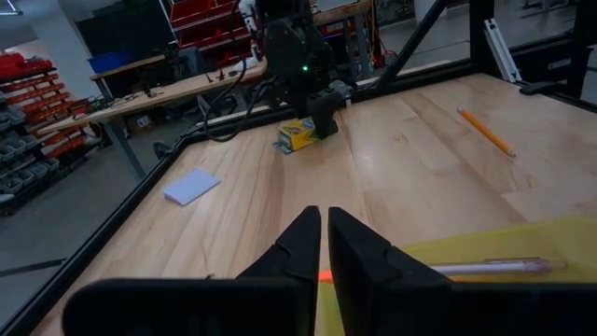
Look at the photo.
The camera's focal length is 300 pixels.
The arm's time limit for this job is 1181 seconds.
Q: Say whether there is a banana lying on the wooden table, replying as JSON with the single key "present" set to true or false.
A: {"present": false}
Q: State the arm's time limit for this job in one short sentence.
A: The arm's time limit is 1181 seconds.
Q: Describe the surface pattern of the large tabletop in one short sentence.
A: The tabletop has a light wood grain made up of joined planks.
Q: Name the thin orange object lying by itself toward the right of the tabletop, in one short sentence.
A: It looks like a pencil.
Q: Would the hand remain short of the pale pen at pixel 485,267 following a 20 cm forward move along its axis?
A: no
